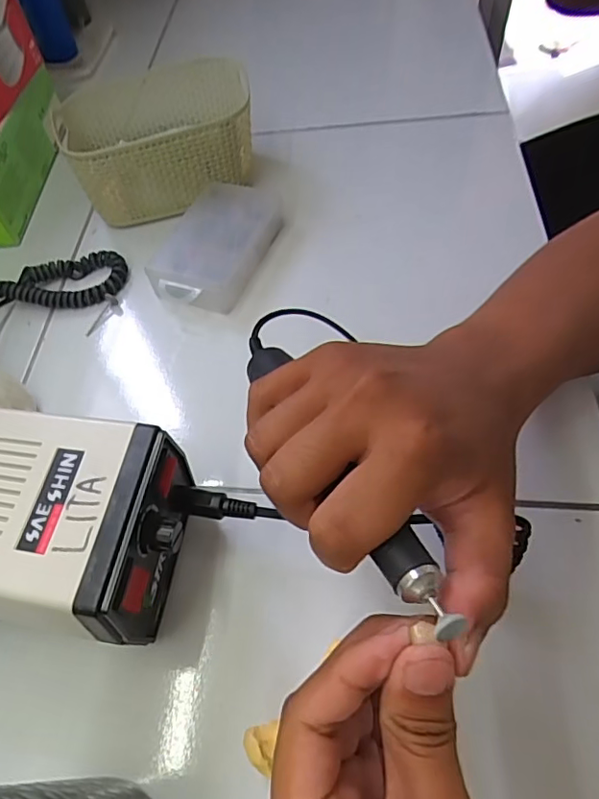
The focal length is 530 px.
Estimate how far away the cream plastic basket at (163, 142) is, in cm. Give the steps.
Endpoints: (55, 142), (250, 91)
True size ~ 19.3 cm
Size in pixels = sqrt((250 - 55)**2 + (142 - 91)**2) = 202 px
Distance from the camera = focal length * true size / size in pixels = 530 * 19.3 / 202 = 50.6 cm
